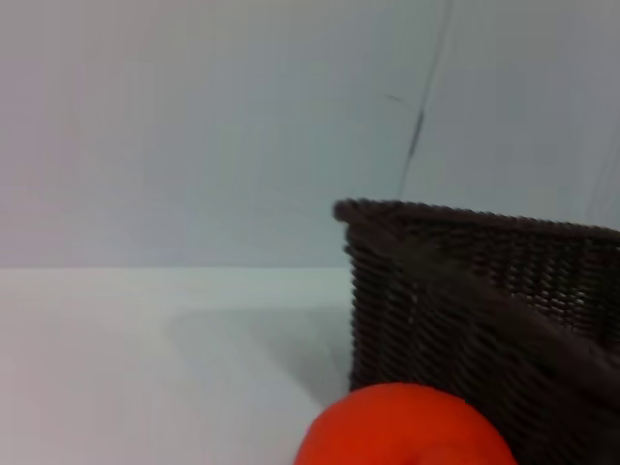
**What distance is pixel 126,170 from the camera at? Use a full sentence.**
The estimated depth of pixel 126,170 from the camera is 481 mm.

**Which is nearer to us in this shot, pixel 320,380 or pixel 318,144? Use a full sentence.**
Measured from the camera, the closer of pixel 320,380 and pixel 318,144 is pixel 320,380.

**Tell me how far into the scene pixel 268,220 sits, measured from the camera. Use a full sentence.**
The distance between the lens and pixel 268,220 is 565 mm.

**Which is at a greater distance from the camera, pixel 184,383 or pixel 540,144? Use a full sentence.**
When pixel 184,383 and pixel 540,144 are compared by camera distance, the farther is pixel 540,144.

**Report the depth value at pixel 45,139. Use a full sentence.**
Pixel 45,139 appears at a camera distance of 443 mm.

